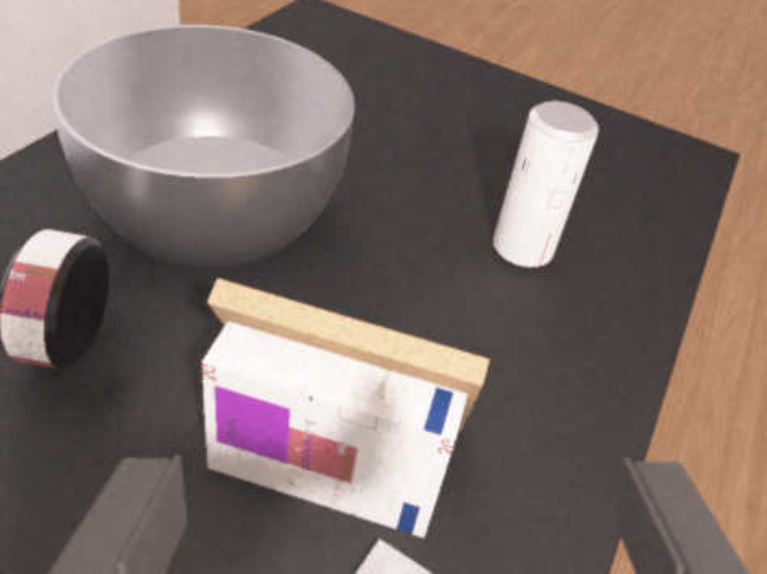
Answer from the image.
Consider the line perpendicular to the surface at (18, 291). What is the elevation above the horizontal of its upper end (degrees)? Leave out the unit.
49
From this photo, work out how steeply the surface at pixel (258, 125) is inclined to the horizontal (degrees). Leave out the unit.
65
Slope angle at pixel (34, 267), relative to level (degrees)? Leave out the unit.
19
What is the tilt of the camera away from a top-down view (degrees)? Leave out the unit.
47
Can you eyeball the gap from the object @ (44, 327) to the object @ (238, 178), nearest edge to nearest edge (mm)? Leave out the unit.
34
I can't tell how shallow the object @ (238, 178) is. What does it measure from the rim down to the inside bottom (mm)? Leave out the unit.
96
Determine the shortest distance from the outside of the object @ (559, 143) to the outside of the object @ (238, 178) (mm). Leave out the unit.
132
